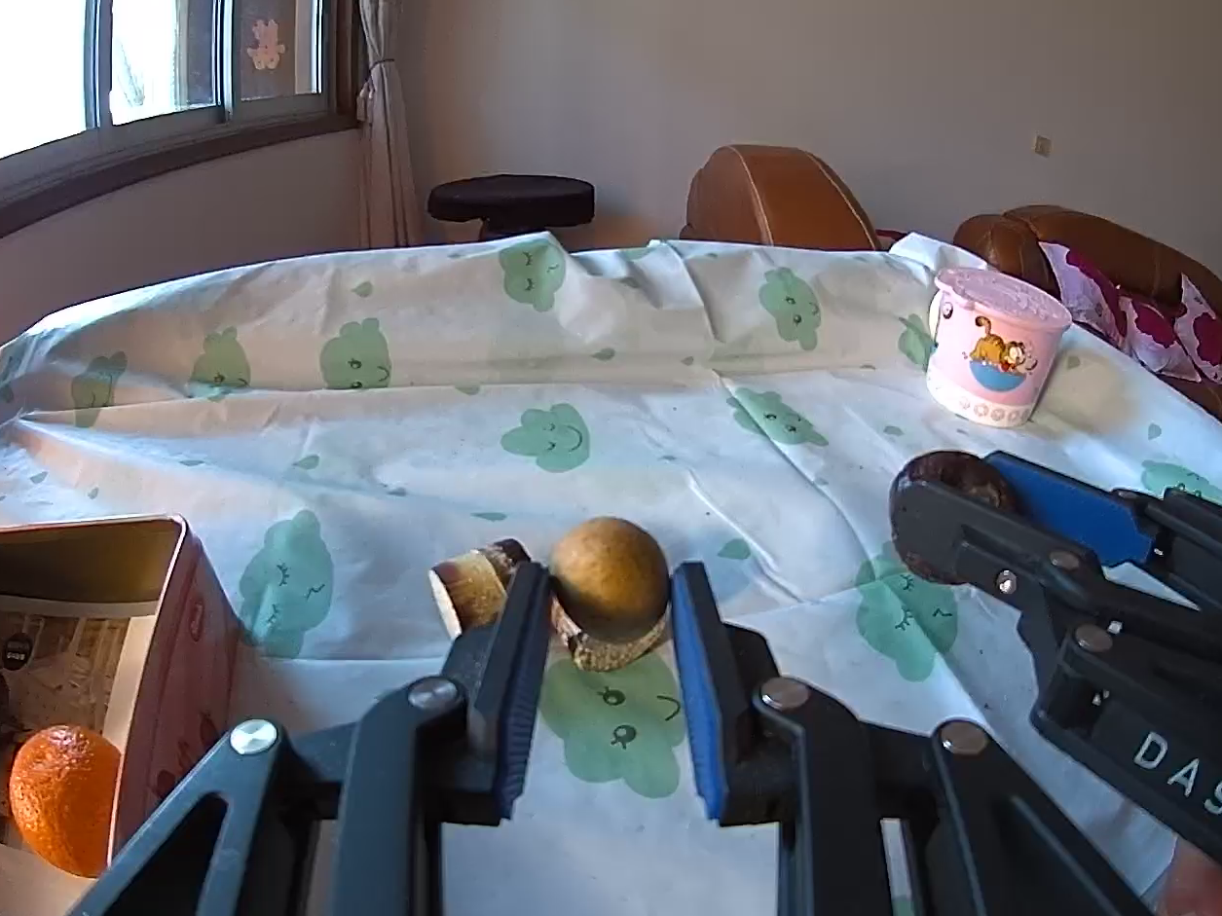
If I'm setting the small round brown fruit near (x=607, y=566) down, will it need less room than the pink tin near (x=996, y=329)?
Answer: yes
If I add a logo on one half, which half keeps it off the pink tin near (x=996, y=329), left or right?
Answer: left
